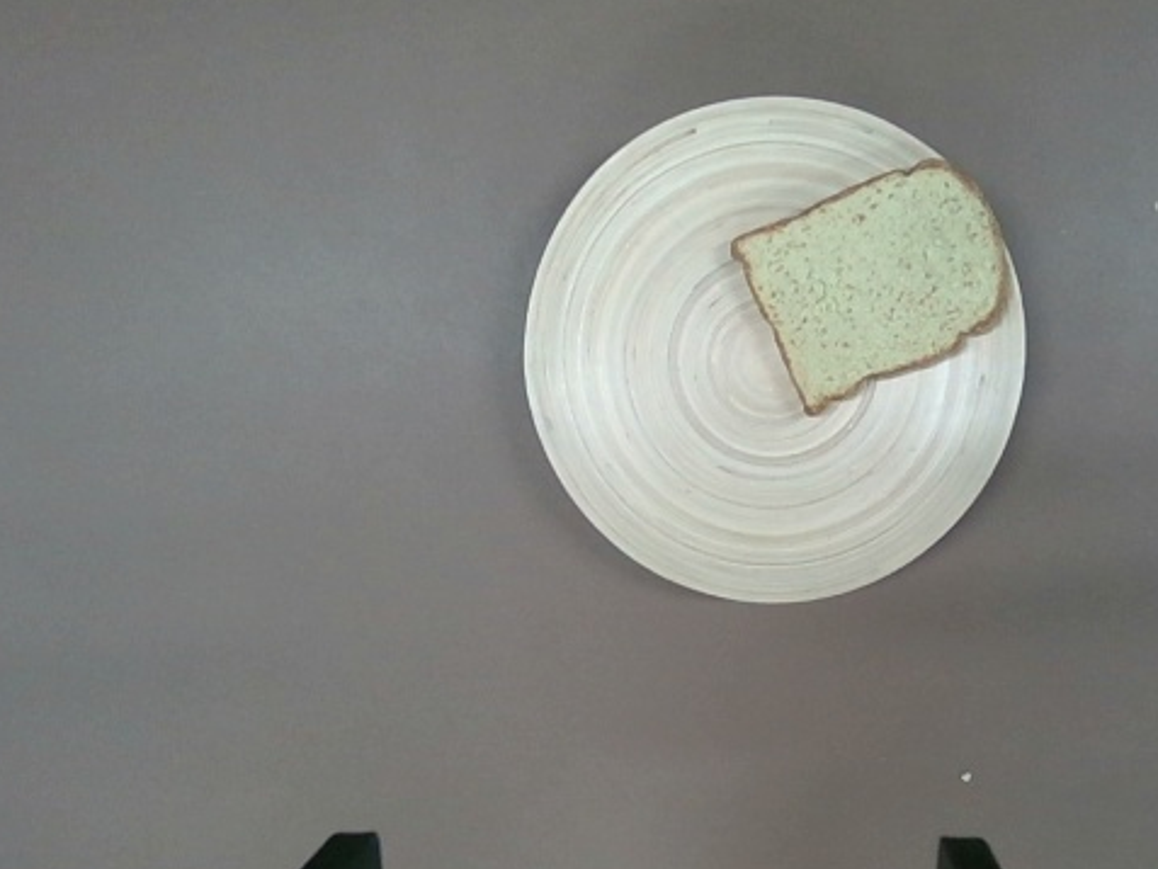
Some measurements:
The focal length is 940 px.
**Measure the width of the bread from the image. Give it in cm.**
14.1 cm

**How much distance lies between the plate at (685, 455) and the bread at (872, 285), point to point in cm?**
15.6 cm

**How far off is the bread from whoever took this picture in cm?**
55.8 cm

